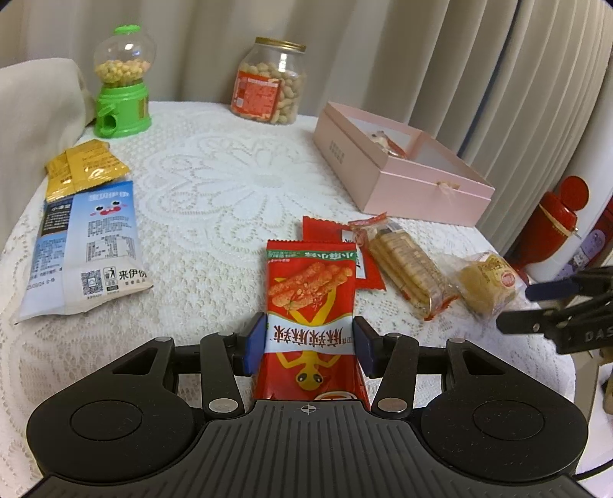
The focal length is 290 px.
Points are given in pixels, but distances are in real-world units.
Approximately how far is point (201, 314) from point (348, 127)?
0.276 m

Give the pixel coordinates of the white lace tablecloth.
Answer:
[215,199]

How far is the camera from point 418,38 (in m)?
0.429

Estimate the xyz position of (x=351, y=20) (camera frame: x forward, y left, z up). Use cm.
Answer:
(40.7, -8.4, 44.4)

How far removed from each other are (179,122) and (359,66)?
1.270 feet

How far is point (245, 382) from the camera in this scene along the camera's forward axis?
126mm

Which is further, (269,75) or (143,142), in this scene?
(269,75)

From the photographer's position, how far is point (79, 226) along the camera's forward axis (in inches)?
5.99

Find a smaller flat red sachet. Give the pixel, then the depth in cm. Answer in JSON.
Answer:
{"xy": [326, 234], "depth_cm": 23.6}

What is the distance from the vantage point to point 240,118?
0.429 meters

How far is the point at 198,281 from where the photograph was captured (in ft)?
0.574

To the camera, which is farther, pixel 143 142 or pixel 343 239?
pixel 143 142

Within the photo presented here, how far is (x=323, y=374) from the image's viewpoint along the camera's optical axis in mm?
128

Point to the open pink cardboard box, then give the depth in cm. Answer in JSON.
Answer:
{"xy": [399, 180], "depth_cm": 27.6}

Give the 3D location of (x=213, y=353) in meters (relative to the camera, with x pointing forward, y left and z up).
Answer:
(0.085, 0.030, -0.032)

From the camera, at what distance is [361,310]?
0.196m

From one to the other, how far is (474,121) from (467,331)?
0.618 meters

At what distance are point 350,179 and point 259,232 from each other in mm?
142

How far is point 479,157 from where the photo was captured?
66.8cm

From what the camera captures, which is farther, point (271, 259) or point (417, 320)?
point (417, 320)
